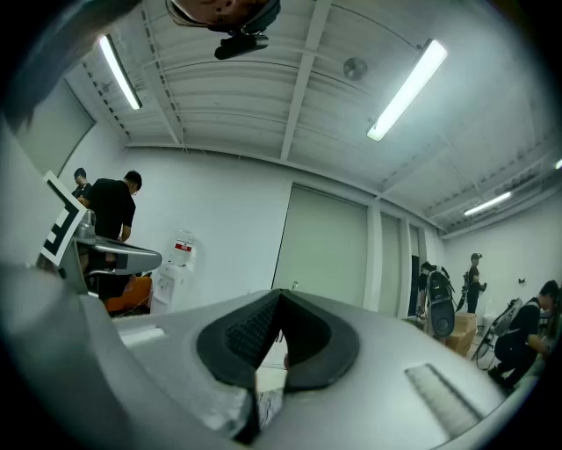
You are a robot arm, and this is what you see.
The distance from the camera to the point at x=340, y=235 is 205.3 centimeters.
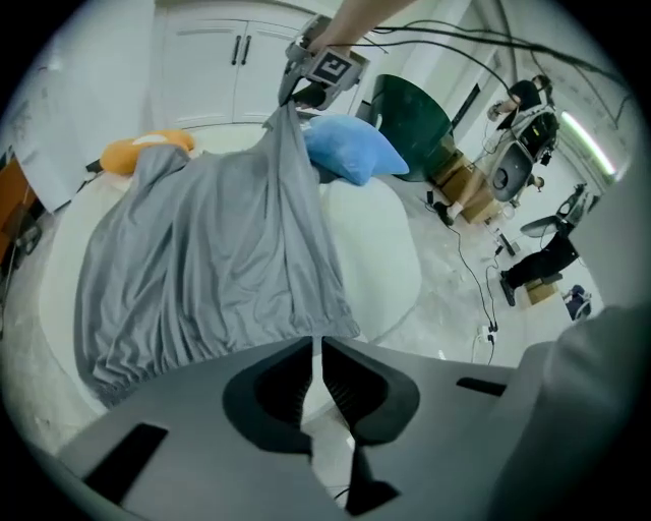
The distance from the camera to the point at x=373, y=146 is 33.3 centimeters.
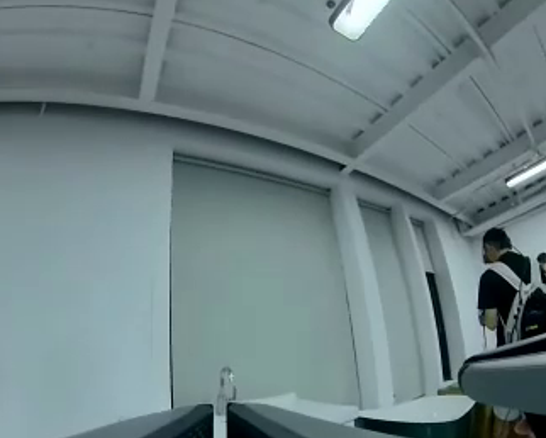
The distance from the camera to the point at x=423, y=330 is 249.5 centimeters.
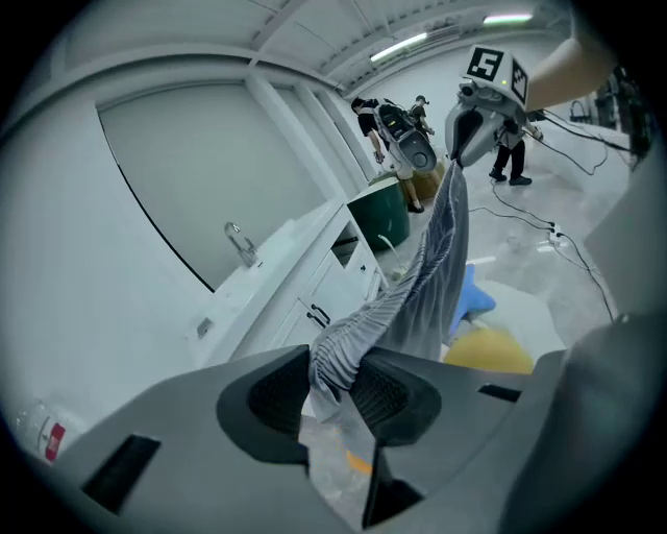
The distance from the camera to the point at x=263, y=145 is 120.8 centimeters.
